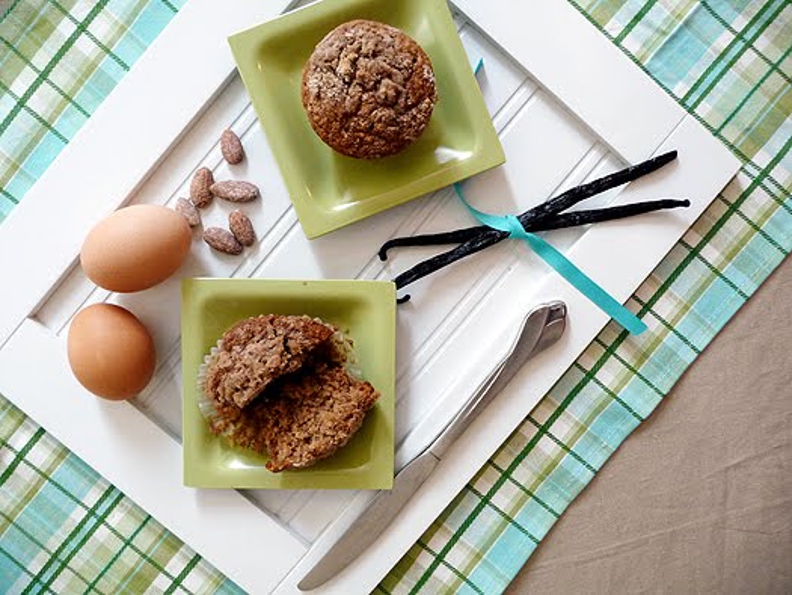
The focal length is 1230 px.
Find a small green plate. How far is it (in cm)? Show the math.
Pixel: (291, 299)
Opposite edges: (214, 280), (377, 488)
Size in pixels = √((377 − 214)² + (488 − 280)²) = 264 px
Real size ≈ 13.9 cm
Distance from the camera = focal length × real size ÷ size in pixels = 1230 × 13.9 ÷ 264 = 64.8 cm
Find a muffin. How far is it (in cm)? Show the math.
Pixel: (288, 390)
Opposite edges: (199, 370), (370, 408)
Size in pixels = √((370 − 199)² + (408 − 370)²) = 175 px
Real size ≈ 8.9 cm
Distance from the camera = focal length × real size ÷ size in pixels = 1230 × 8.9 ÷ 175 = 62.6 cm
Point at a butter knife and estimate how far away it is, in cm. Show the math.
Pixel: (424, 462)
Opposite edges: (310, 589), (563, 305)
Size in pixels = √((563 − 310)² + (589 − 305)²) = 380 px
Real size ≈ 20.3 cm
Distance from the camera = focal length × real size ÷ size in pixels = 1230 × 20.3 ÷ 380 = 65.7 cm
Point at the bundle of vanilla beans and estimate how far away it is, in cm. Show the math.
Pixel: (536, 221)
Opposite edges: (382, 257), (675, 157)
Size in pixels = √((675 − 382)² + (257 − 157)²) = 310 px
Real size ≈ 16.5 cm
Distance from the camera = focal length × real size ÷ size in pixels = 1230 × 16.5 ÷ 310 = 65.5 cm
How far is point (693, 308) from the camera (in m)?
0.673
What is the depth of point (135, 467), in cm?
66.0
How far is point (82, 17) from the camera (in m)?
0.656
